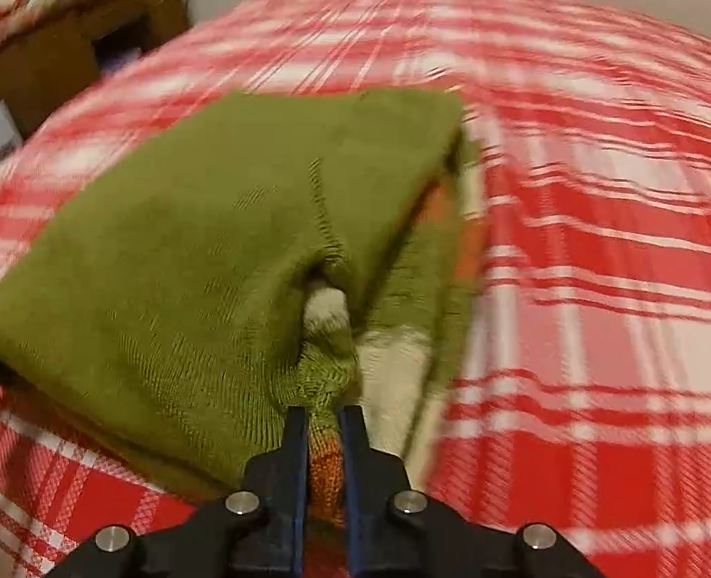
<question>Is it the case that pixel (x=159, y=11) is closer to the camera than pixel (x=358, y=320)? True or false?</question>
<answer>False.</answer>
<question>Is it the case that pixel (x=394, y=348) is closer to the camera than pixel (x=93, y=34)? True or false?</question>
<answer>True.</answer>
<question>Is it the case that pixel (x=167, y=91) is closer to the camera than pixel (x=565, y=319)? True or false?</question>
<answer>False.</answer>
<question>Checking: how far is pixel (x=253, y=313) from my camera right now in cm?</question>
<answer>14.0</answer>
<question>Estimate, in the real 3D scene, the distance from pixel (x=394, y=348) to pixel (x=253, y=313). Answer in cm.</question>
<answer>5.3</answer>
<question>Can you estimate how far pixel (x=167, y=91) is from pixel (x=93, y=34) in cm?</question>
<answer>153.5</answer>
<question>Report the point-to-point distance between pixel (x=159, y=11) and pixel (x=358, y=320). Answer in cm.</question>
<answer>230.5</answer>
